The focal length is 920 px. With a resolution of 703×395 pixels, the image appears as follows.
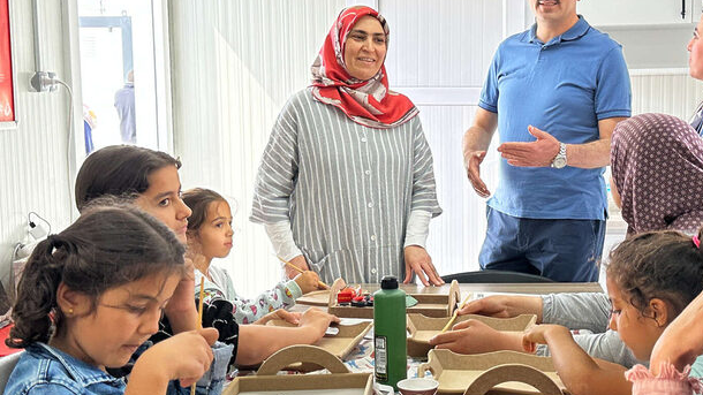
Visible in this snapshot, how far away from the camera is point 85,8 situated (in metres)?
5.45

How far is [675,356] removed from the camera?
1173mm

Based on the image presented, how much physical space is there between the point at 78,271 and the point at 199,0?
406 centimetres

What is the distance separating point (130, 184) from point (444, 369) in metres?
0.77

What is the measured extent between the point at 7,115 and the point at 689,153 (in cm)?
234

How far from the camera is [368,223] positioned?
287cm

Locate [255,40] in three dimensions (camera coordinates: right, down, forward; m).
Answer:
(-0.52, -0.86, 5.21)

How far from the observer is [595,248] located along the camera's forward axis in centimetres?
321

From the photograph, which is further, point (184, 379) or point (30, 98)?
point (30, 98)

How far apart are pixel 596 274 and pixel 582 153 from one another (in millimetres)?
501

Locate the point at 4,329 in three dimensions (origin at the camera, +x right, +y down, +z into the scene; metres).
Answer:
(-1.03, 0.40, 2.89)

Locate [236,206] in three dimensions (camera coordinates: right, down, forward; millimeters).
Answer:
(-633, 53, 5268)

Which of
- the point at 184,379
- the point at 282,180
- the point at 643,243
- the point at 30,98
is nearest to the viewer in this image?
the point at 184,379

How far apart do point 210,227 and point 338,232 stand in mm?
623

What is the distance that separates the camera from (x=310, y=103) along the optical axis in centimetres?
288

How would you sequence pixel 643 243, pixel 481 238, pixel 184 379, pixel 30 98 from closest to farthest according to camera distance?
1. pixel 184 379
2. pixel 643 243
3. pixel 30 98
4. pixel 481 238

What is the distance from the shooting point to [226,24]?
5.23 meters

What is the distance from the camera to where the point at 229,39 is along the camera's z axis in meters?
5.24

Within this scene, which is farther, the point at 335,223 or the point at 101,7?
the point at 101,7

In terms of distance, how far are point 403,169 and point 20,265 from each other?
4.26 ft

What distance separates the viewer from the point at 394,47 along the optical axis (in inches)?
200

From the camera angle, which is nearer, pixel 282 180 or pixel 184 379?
pixel 184 379

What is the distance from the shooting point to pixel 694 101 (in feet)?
15.9
